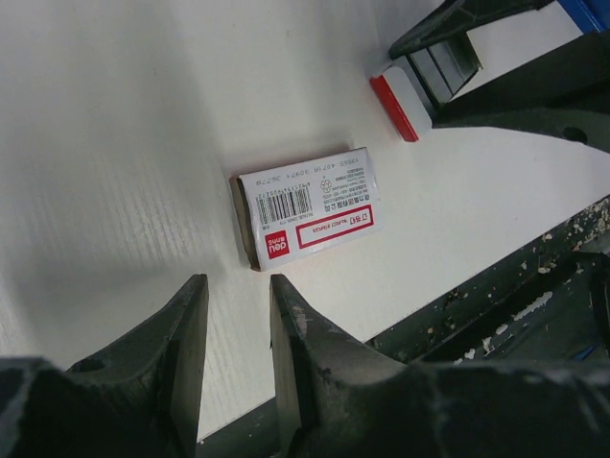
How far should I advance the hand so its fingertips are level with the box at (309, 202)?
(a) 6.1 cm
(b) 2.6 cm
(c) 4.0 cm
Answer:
c
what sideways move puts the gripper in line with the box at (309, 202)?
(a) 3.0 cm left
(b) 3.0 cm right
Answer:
b
